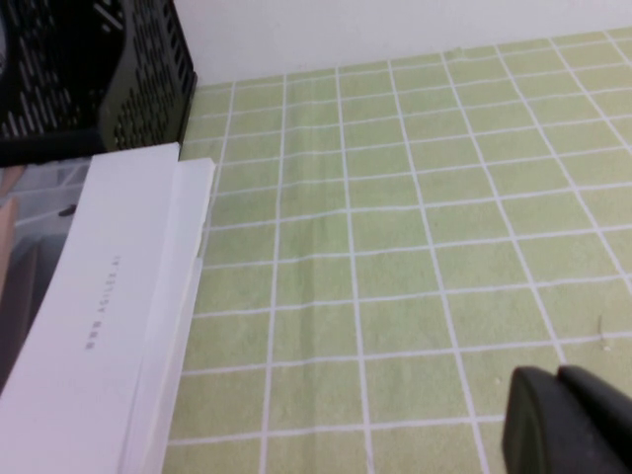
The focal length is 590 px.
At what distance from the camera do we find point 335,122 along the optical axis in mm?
463

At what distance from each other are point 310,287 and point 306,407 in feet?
0.250

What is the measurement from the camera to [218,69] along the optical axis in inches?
21.19

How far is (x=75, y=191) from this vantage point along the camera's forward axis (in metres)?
0.282

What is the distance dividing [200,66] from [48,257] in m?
0.329

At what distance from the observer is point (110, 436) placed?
0.623 ft

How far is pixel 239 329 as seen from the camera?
32.2 centimetres

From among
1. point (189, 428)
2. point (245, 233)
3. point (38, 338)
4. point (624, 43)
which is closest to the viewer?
point (38, 338)

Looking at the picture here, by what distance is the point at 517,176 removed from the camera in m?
0.390

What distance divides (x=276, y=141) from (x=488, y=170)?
15.7 centimetres

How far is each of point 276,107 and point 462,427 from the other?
0.311 metres

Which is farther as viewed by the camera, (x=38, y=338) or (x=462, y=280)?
(x=462, y=280)

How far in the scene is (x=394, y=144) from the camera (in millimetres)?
432

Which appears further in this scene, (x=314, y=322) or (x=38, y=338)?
(x=314, y=322)

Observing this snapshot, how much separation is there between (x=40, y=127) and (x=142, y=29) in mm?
105

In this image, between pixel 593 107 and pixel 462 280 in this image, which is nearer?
pixel 462 280

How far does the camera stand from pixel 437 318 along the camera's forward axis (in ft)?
1.025

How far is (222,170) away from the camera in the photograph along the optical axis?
1.421ft

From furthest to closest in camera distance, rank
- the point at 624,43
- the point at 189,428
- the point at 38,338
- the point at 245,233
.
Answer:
the point at 624,43 → the point at 245,233 → the point at 189,428 → the point at 38,338

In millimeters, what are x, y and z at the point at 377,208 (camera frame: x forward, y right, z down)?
(381, 45, -23)

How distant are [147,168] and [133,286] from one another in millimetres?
77

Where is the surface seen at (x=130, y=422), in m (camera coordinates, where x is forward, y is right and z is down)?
(0.195, -0.058, 0.058)

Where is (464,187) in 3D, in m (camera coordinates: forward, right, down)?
(0.387, 0.101, -0.037)
